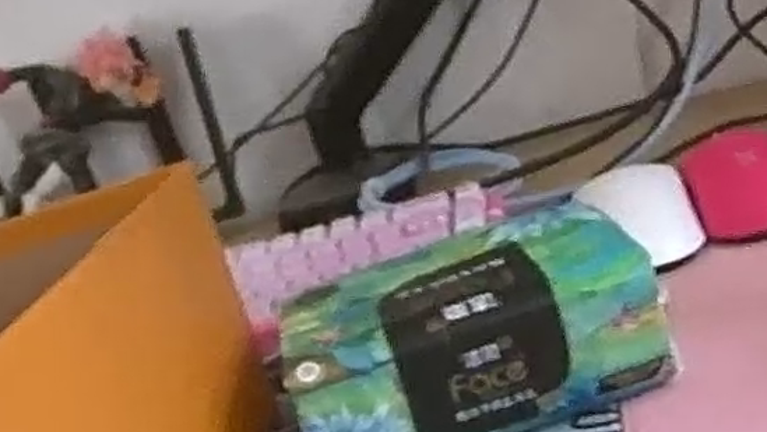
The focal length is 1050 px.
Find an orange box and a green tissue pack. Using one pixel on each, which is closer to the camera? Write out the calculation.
Orange box: at (35, 410), depth ≈ 25.7 cm
Green tissue pack: at (524, 320), depth ≈ 33.4 cm
Depths: 25.7 < 33.4
Closer to the camera: orange box
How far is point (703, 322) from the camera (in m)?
0.38
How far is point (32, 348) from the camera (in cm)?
26.5
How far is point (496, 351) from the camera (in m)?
0.34
